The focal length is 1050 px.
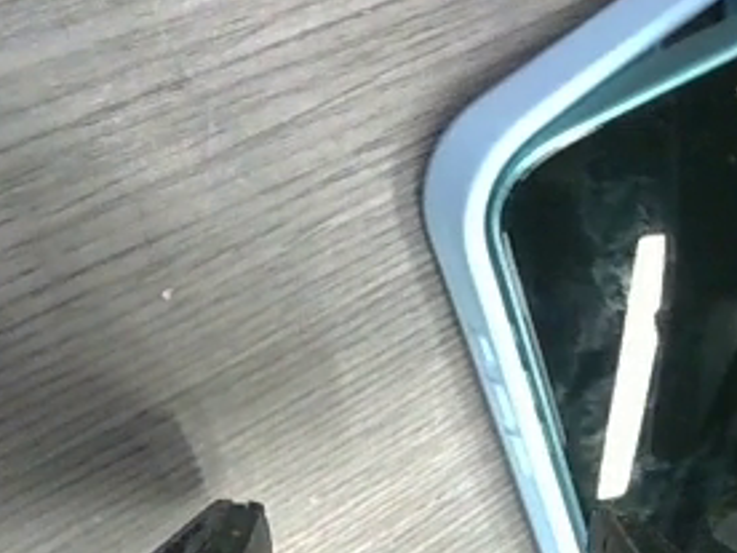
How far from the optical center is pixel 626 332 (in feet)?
0.561

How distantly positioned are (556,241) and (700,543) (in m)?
0.088

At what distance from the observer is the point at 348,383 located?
0.529ft

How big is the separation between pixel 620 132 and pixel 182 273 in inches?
2.53

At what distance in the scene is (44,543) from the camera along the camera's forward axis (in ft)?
0.453

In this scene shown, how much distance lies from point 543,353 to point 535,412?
1.2 cm

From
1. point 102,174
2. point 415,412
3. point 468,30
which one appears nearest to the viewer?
point 102,174

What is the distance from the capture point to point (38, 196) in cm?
12.0

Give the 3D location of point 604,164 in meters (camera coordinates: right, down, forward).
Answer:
(0.034, -0.016, 0.152)

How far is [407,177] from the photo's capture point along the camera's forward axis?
0.497ft

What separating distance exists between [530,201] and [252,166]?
40 mm

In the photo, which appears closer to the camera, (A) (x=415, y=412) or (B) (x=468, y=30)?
(B) (x=468, y=30)

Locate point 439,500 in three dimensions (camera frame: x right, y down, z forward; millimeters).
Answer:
(13, 41, 187)

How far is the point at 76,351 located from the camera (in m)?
0.130

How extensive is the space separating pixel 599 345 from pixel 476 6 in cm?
5.8

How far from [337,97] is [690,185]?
58 mm

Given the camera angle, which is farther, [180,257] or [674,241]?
[674,241]

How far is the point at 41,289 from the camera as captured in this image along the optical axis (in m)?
0.124

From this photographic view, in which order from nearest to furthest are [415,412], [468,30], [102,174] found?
1. [102,174]
2. [468,30]
3. [415,412]

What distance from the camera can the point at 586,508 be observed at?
7.55 inches

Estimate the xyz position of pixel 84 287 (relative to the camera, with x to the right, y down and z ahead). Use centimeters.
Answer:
(-3.3, 0.2, 12.7)

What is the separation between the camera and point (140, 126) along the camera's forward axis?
0.124 m

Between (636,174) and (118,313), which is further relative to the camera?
(636,174)
